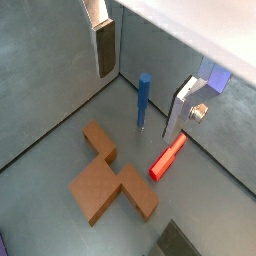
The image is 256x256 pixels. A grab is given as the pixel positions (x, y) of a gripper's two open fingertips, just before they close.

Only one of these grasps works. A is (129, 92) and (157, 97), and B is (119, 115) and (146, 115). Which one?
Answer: A

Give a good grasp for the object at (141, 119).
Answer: [[132, 93], [153, 94]]

